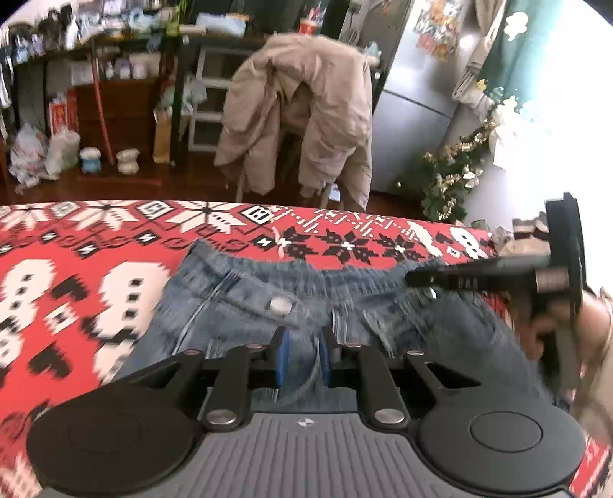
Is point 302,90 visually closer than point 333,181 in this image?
Yes

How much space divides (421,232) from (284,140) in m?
0.805

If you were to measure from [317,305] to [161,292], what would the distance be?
0.139 m

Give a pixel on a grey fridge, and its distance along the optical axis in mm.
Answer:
(414, 115), 1301 mm

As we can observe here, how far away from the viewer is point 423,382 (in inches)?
2.92

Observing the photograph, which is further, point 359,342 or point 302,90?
point 302,90

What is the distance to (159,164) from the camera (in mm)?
1340

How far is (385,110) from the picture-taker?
1267mm

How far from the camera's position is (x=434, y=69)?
3.673ft

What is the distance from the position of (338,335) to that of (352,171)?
2.999 feet

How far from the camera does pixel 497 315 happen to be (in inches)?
12.20

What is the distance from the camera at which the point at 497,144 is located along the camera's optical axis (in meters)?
1.040

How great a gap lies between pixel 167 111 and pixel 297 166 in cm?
74.1

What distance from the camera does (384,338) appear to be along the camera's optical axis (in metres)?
0.233

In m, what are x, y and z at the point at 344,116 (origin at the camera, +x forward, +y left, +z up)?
(0.779, -0.114, 0.459)

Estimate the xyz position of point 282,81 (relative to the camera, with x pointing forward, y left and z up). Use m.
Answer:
(0.764, 0.077, 0.589)

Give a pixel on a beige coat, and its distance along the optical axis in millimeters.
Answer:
[307,111], 853 millimeters

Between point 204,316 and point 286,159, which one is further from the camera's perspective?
point 286,159

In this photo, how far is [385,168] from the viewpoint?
151.1 centimetres

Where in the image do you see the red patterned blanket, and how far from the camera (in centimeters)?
(77, 291), 19.3 centimeters

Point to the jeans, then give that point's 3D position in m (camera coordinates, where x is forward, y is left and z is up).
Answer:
[238,318], at (0.216, 0.054, -0.040)
